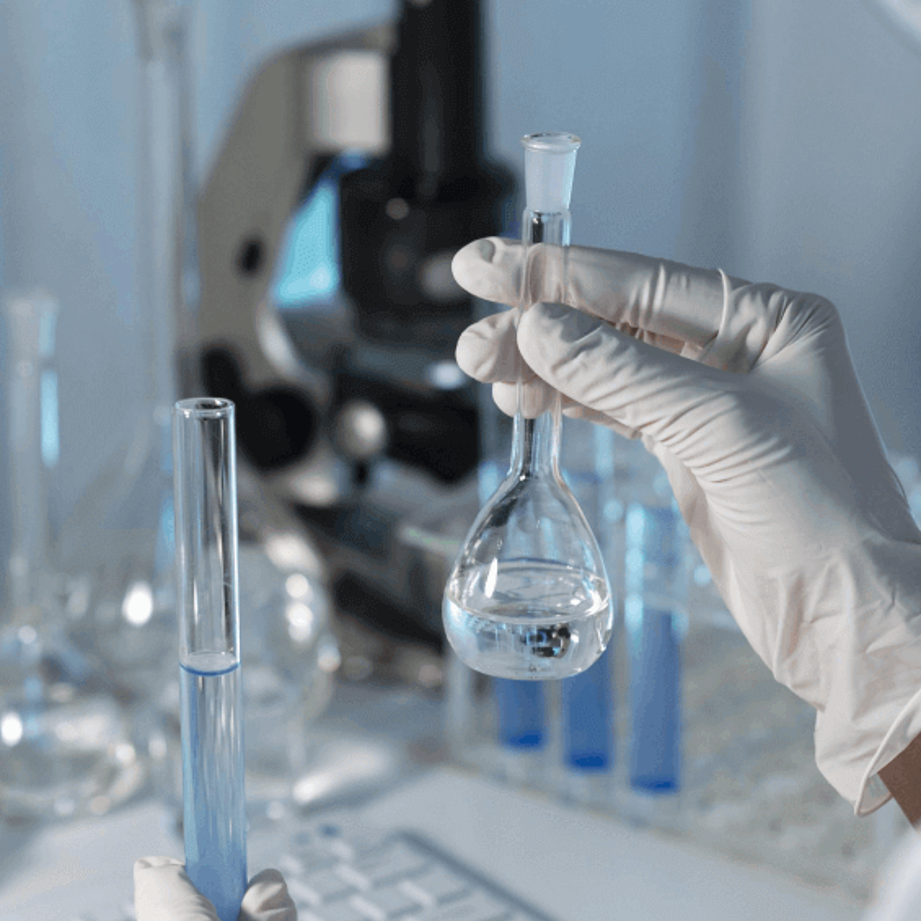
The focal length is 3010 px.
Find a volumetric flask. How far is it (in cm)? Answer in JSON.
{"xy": [535, 512], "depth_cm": 73.1}
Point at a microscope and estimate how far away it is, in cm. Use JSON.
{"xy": [388, 304], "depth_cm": 112.1}
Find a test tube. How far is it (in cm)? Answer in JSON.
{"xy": [209, 654], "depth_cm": 71.9}
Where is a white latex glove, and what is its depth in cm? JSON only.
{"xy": [758, 483], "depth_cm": 75.3}
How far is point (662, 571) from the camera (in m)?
0.97
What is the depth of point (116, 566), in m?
1.06
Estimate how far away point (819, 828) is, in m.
0.97
